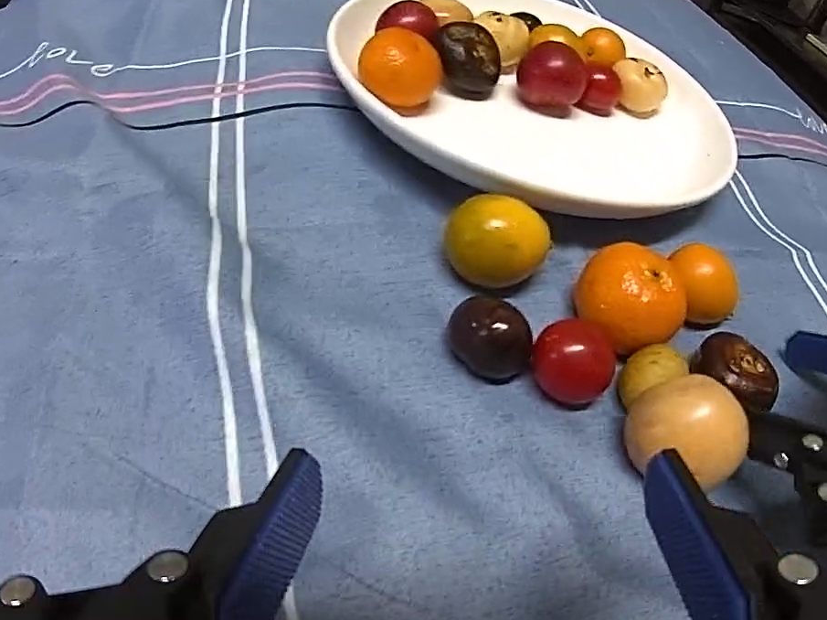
> If the tan round fruit located at 691,415 got shoved away from the dark fruit located at 488,333, would it move to the right from the camera's view?
[A] no
[B] yes
B
> To widen the gap between the dark fruit located at 488,333 and the tan round fruit located at 691,415, which way in the picture should the dark fruit located at 488,333 be slid, left or right?
[A] left
[B] right
A
